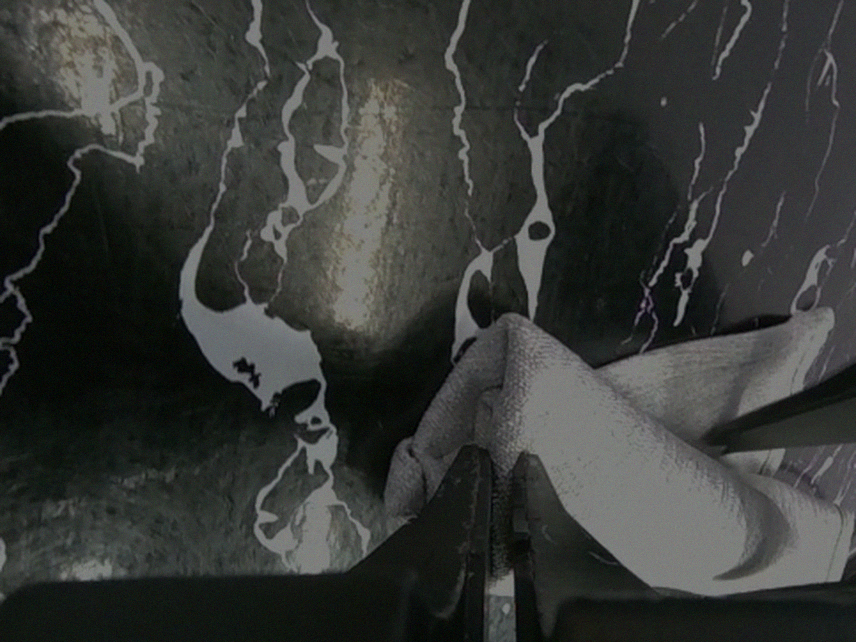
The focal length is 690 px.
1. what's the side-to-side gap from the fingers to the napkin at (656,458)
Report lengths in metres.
Right 0.038 m
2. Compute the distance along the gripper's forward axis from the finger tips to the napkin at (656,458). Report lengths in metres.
0.019 m
